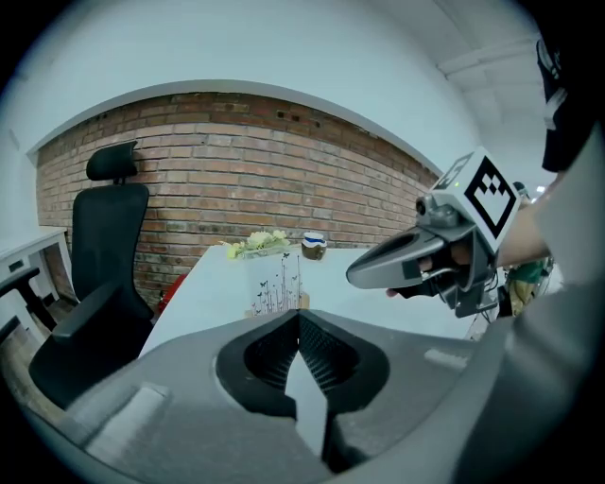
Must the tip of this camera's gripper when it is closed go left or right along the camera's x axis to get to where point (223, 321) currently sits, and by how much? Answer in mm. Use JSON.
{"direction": "left", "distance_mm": 141}

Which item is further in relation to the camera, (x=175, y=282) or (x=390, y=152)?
(x=390, y=152)

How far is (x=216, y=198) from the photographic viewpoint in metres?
0.586

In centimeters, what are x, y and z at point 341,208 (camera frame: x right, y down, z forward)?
(23.0, -18.3, 78.4)

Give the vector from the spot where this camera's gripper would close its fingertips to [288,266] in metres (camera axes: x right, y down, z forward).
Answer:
(-0.026, -0.015, 0.100)

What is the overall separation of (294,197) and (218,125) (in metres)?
0.504

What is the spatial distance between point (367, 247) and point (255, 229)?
0.722 m

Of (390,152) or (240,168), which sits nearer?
(240,168)

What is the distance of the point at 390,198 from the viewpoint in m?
0.875

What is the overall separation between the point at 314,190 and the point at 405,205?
764 millimetres

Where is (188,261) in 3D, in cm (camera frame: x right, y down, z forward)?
(-57.3, 10.6, 61.4)

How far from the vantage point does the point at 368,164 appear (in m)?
0.760

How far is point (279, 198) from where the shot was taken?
671 millimetres

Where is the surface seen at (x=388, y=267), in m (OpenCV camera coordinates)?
(0.075, 0.023, 0.111)

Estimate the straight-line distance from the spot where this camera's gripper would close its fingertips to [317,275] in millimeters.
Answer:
317

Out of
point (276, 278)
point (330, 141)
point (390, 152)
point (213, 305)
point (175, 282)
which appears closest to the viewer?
point (276, 278)

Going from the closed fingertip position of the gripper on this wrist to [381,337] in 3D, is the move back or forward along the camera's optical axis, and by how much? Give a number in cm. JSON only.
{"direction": "back", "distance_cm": 5.1}

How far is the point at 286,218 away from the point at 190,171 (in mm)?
515

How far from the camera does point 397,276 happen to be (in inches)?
4.20

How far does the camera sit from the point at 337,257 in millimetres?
597

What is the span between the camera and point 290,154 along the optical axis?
627mm

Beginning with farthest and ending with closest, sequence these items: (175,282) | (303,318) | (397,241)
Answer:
1. (175,282)
2. (397,241)
3. (303,318)

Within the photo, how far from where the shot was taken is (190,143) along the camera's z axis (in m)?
0.477

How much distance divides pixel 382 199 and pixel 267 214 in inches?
29.00

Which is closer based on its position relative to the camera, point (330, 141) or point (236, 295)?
point (236, 295)

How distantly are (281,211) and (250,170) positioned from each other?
0.242 m

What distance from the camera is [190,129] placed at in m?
0.455
